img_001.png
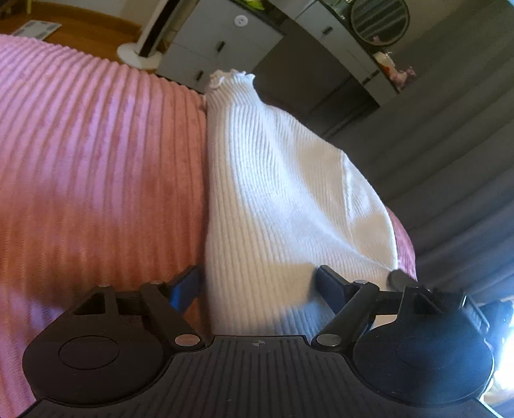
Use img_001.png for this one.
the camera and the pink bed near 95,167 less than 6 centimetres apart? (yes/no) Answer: no
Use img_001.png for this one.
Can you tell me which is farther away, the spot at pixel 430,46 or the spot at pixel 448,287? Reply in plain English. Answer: It would be the spot at pixel 430,46.
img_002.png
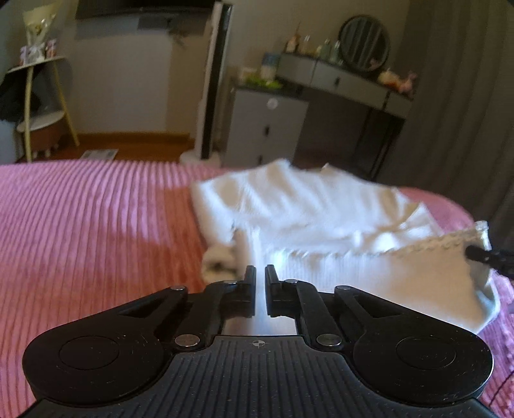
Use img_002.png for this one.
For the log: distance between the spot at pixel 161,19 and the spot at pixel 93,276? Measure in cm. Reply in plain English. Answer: roughly 163.2 centimetres
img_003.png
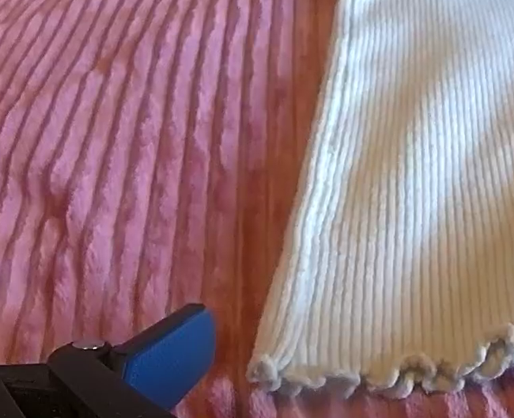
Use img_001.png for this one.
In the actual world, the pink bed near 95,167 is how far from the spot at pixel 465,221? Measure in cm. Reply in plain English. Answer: Just about 122.8 centimetres.
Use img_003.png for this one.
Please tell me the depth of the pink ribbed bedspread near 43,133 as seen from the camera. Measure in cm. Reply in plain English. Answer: I'd estimate 27.0 centimetres.
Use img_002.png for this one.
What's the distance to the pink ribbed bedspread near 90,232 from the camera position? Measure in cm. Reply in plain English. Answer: That's 23.6 centimetres.
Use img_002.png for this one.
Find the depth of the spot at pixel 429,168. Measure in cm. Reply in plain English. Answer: It's roughly 119.7 centimetres from the lens.
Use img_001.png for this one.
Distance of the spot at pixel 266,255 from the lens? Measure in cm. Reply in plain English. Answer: 13.1 centimetres from the camera.
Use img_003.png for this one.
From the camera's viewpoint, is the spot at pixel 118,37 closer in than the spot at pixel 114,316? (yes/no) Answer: no
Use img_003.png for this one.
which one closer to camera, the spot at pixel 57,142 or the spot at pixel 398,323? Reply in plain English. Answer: It looks like the spot at pixel 398,323 is nearer.
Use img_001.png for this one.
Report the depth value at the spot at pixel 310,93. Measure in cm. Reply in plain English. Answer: I'd estimate 157.3 centimetres.
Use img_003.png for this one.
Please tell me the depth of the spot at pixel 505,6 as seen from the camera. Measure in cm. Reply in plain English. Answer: 32.1 centimetres from the camera.
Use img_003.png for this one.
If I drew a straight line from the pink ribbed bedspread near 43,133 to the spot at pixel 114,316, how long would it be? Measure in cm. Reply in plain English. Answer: Estimated: 10.3 centimetres.
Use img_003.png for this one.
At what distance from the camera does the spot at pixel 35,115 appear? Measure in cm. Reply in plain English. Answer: The depth is 28.1 centimetres.
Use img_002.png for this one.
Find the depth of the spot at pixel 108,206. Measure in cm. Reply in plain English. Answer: The camera is 27.5 centimetres from the spot at pixel 108,206.
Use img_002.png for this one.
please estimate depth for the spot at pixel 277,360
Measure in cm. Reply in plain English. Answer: I'd estimate 5.5 centimetres.
